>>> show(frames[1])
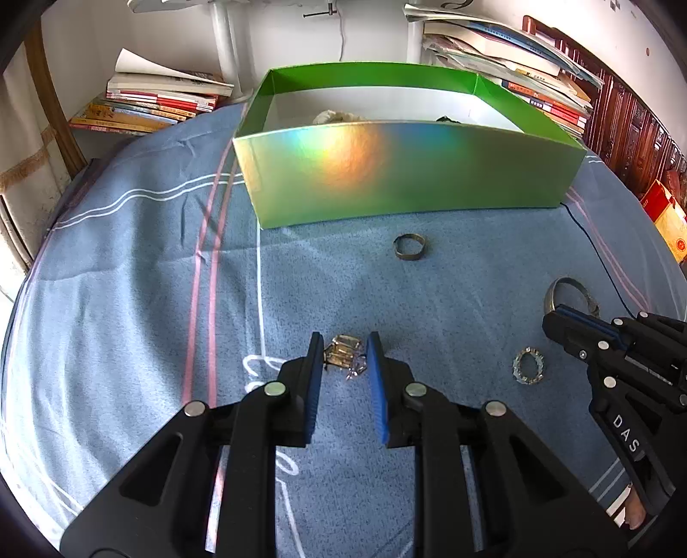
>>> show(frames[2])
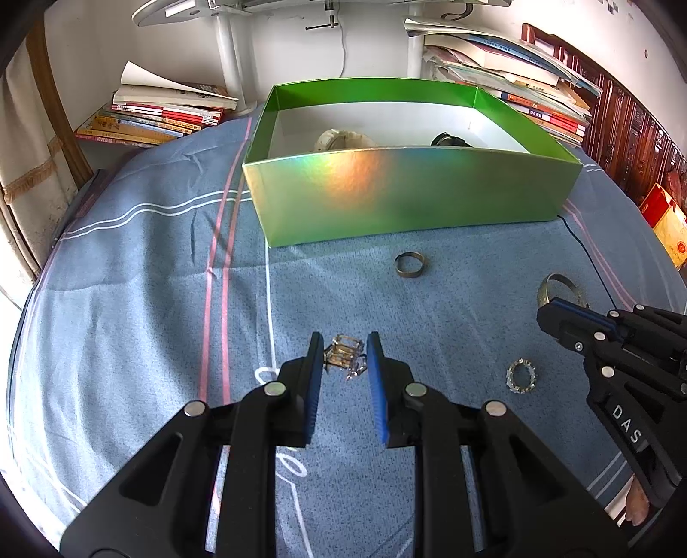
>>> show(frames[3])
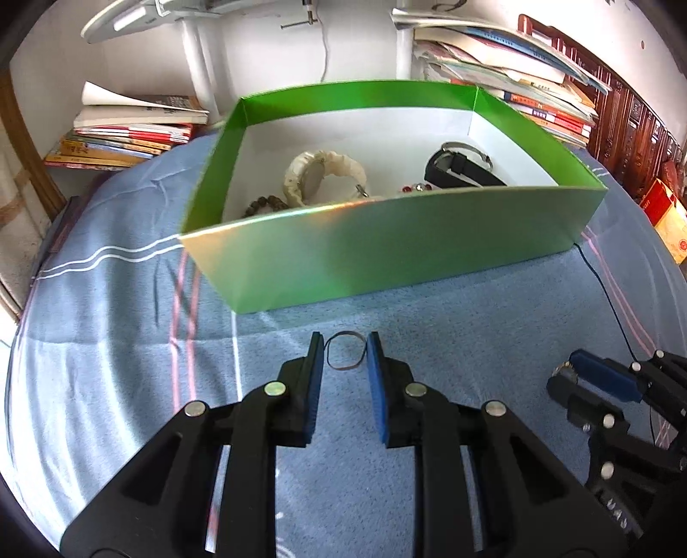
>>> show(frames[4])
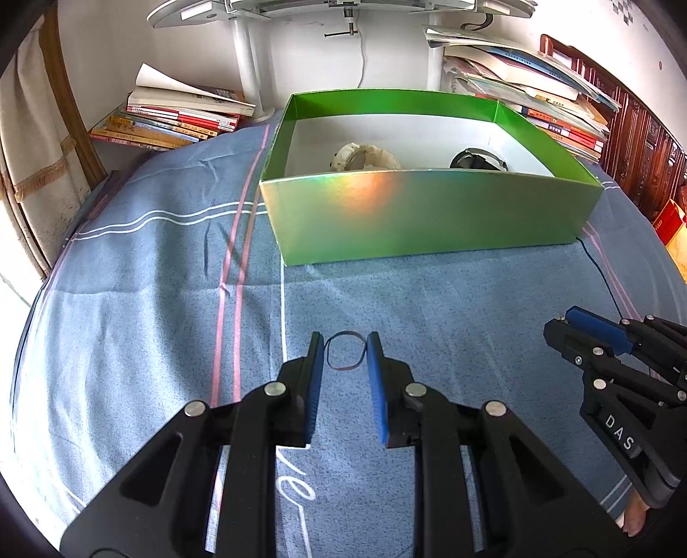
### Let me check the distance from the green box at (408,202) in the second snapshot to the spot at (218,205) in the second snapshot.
Estimated: 171 millimeters.

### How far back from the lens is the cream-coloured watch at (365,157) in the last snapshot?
Depth: 231 millimeters.

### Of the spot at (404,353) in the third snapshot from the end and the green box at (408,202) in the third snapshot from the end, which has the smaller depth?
The spot at (404,353) in the third snapshot from the end sits closer.

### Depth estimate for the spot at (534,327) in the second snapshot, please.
The spot at (534,327) in the second snapshot sits about 142 millimeters away.

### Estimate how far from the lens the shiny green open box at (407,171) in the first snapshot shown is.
About 150 millimeters from the camera.

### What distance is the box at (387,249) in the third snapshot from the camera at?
It's about 124 millimeters away.

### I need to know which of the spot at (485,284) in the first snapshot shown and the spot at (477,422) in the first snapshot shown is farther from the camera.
The spot at (485,284) in the first snapshot shown.

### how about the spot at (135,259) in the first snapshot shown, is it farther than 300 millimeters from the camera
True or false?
false

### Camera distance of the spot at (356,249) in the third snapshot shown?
The depth is 120 millimeters.

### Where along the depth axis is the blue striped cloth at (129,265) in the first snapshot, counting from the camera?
Around 159 millimeters.

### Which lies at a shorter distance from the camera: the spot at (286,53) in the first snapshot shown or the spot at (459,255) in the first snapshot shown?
the spot at (459,255) in the first snapshot shown

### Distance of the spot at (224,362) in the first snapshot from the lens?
It's about 124 millimeters away.

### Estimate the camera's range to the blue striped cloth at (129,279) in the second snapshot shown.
It's roughly 176 millimeters from the lens.

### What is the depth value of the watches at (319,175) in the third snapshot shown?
The watches at (319,175) in the third snapshot shown sits about 198 millimeters away.

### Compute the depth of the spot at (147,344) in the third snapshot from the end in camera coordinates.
Roughly 142 millimeters.

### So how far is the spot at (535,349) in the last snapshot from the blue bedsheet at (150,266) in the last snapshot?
About 308 millimeters apart.

